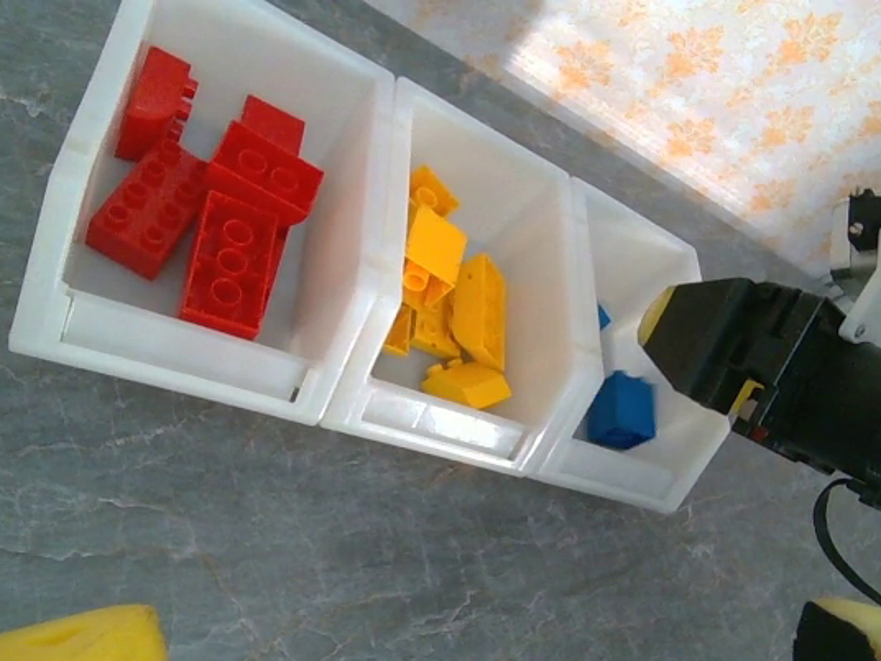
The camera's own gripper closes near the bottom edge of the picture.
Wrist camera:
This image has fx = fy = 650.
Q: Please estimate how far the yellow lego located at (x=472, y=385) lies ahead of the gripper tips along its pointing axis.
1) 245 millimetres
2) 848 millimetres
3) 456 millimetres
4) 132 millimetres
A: 1)
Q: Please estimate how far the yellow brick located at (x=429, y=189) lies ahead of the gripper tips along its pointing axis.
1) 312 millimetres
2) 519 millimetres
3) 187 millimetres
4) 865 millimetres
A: 1)
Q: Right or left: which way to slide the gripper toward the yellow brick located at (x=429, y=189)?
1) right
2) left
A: 2)
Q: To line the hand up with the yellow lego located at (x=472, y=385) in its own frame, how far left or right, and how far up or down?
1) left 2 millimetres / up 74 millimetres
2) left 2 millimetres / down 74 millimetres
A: 2)
